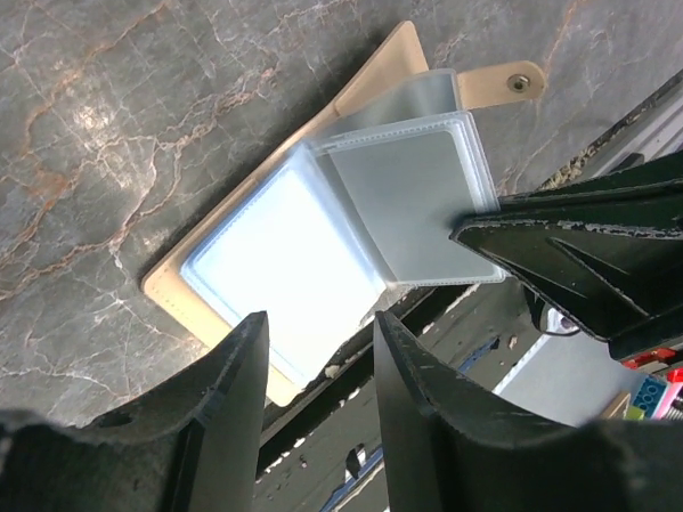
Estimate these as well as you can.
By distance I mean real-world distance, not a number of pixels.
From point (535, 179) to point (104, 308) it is 29.8 centimeters.
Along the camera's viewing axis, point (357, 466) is 30.0 centimeters out.
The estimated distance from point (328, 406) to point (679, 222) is 18.6 centimeters.
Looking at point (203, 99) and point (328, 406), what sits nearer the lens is point (203, 99).
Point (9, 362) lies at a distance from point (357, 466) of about 21.0 centimeters.
